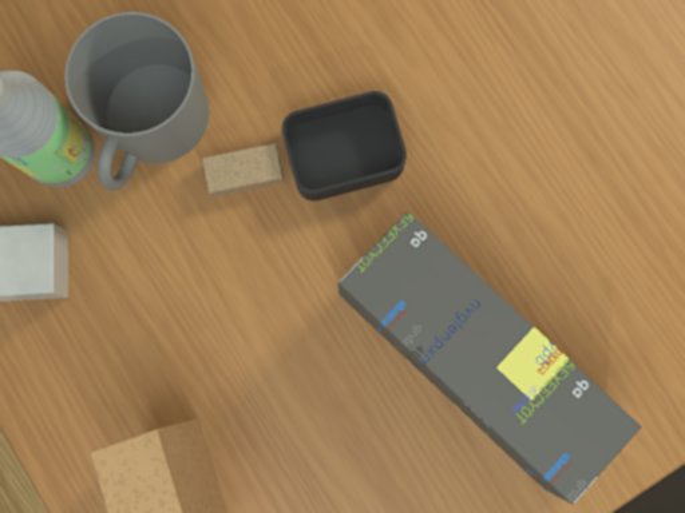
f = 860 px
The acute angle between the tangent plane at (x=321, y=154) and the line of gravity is 90°.
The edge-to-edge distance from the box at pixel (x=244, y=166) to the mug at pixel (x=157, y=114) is 1.5 centimeters.
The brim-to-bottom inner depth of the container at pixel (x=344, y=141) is 2.7 centimeters.
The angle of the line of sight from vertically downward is 8°.
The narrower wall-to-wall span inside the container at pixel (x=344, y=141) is 6.2 centimeters.
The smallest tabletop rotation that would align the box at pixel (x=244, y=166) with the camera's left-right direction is 12°.
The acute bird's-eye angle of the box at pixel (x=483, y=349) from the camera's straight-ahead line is 45°.
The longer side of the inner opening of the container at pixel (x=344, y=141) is 8.3 centimeters.
